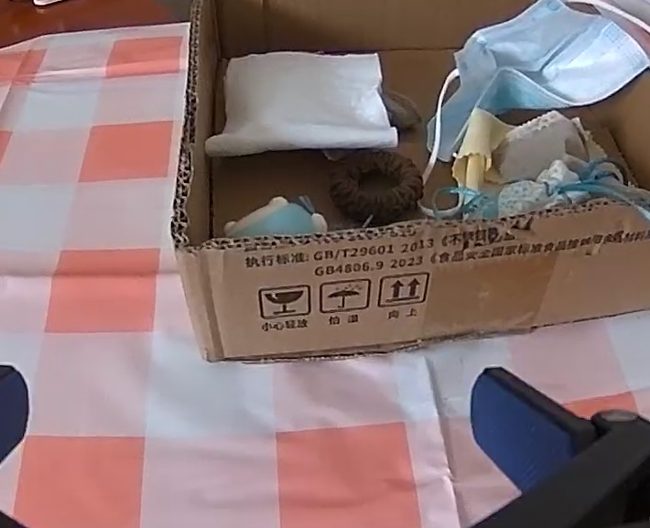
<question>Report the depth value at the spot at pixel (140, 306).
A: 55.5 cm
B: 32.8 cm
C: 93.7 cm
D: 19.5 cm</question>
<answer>B</answer>
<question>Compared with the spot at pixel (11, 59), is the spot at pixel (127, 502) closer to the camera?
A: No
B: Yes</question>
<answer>B</answer>
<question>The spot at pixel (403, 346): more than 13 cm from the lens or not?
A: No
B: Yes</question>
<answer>B</answer>
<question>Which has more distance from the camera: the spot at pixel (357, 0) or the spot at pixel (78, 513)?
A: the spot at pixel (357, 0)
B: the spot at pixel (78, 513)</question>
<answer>A</answer>
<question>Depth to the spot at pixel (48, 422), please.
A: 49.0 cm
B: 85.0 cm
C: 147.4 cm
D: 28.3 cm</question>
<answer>D</answer>
